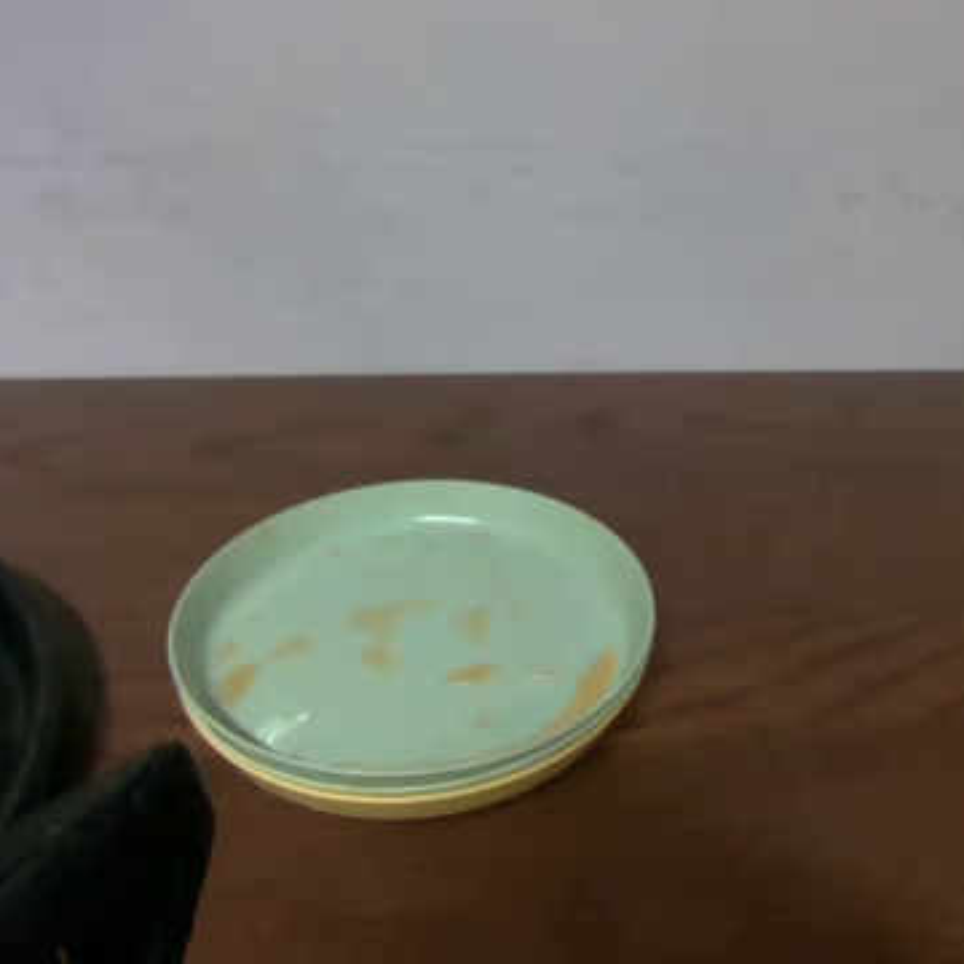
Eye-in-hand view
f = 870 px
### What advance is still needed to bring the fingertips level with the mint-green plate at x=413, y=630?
The mint-green plate at x=413, y=630: 0.224 m.

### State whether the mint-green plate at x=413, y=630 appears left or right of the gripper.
Left, judging by the image.

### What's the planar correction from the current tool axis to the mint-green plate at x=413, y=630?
It's 0.082 m to the left and 0.132 m down.

